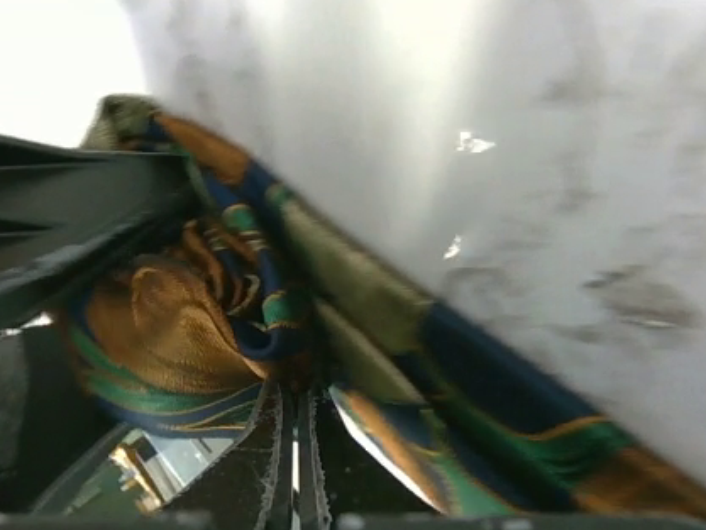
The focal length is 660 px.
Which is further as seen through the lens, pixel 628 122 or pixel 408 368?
pixel 408 368

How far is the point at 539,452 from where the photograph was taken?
0.104m

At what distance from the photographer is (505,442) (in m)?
0.109

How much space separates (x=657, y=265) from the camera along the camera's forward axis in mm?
74

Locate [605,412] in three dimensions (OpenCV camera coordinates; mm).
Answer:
(35, 21, 94)

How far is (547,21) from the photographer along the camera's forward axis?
0.224 feet

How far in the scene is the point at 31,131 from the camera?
1.104 ft

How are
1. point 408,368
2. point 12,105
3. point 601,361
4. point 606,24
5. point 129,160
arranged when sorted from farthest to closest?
1. point 12,105
2. point 129,160
3. point 408,368
4. point 601,361
5. point 606,24

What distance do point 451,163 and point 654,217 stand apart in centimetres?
2.9

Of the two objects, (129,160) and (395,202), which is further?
(129,160)

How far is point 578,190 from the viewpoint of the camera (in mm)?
77

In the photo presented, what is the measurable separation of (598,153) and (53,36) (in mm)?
194

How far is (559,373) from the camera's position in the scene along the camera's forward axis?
3.82 inches

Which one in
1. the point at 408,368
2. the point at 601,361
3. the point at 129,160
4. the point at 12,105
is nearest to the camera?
the point at 601,361

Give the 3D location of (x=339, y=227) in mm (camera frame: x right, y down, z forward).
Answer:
(-3, -7, 127)

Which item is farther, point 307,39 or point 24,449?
point 24,449

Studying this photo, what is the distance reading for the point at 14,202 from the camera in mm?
142

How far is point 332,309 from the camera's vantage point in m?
0.139

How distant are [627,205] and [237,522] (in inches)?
2.14

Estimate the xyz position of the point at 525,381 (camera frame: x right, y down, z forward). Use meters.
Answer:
(0.026, 0.018, 0.102)

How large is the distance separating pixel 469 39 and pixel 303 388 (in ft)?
0.261

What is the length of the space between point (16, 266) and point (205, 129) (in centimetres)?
5.2

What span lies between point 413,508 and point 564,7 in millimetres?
57
